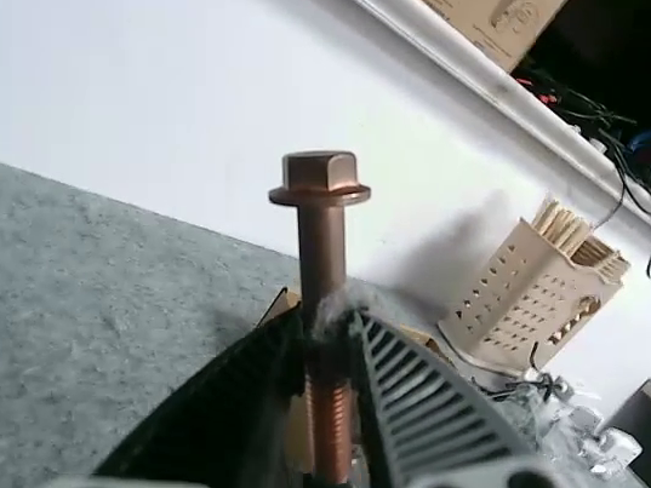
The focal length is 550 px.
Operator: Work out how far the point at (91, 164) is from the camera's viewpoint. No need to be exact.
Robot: Roughly 17in from the viewpoint.
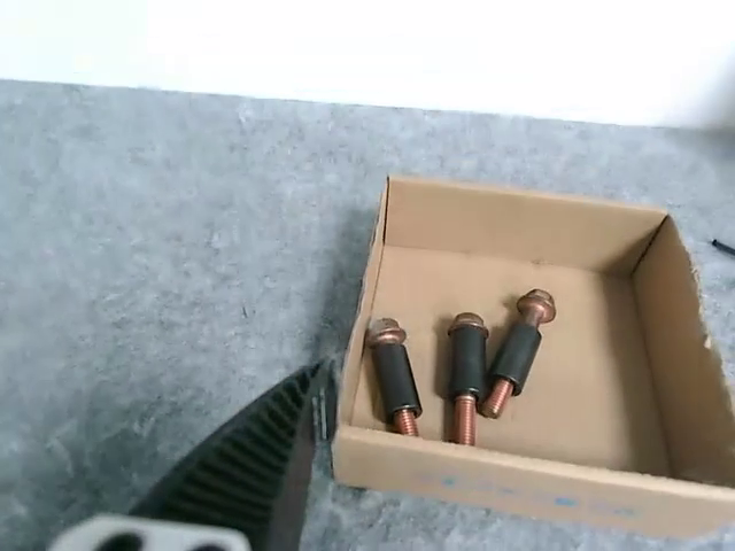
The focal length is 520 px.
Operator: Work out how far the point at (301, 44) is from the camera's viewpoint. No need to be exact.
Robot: Roughly 15in from the viewpoint.
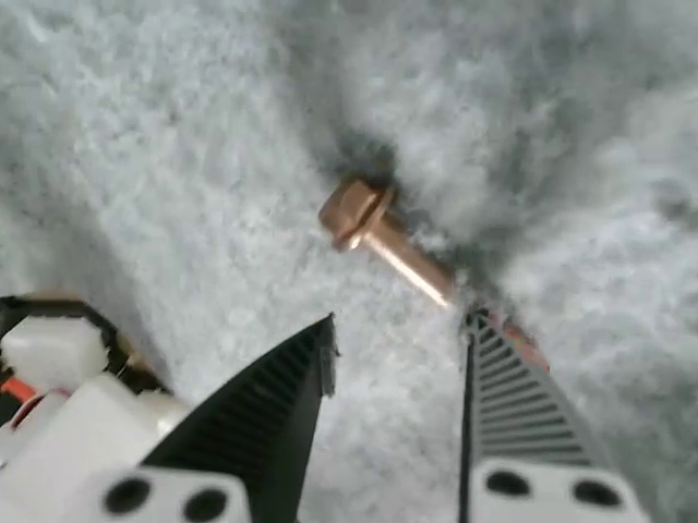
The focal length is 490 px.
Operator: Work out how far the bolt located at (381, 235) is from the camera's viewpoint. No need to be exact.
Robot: Roughly 5in from the viewpoint.
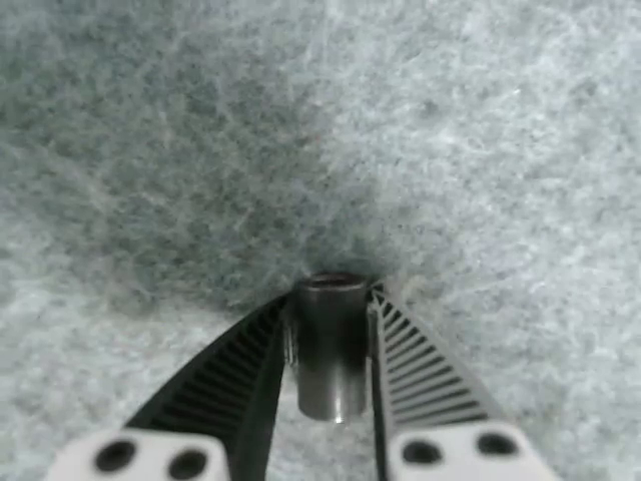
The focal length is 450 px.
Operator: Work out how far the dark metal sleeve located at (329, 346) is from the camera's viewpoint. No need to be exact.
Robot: Roughly 4in from the viewpoint.
